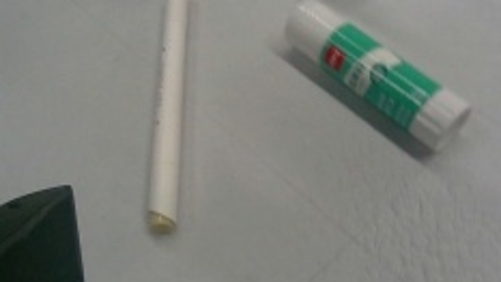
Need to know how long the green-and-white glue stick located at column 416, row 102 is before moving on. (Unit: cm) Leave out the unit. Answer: 10
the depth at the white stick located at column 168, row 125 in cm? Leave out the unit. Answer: 22
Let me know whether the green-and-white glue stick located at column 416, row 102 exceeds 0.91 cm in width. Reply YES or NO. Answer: YES
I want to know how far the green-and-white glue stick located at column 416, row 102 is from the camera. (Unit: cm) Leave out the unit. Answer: 20
